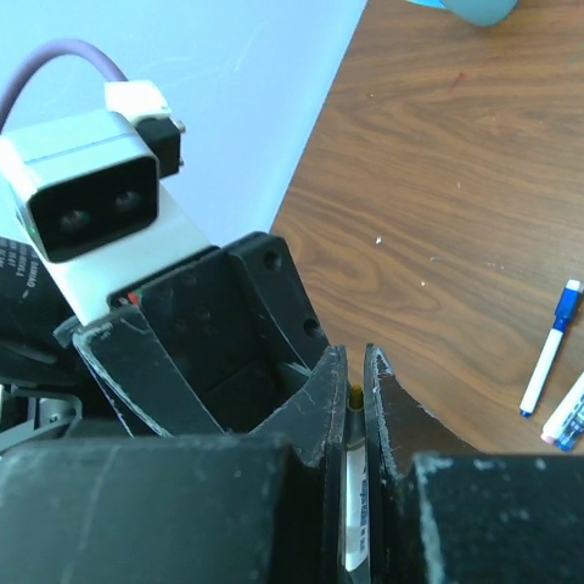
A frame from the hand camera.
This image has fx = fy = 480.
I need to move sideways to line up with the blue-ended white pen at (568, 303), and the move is 16 centimeters right.
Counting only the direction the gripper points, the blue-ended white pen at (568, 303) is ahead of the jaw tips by 14 centimeters.
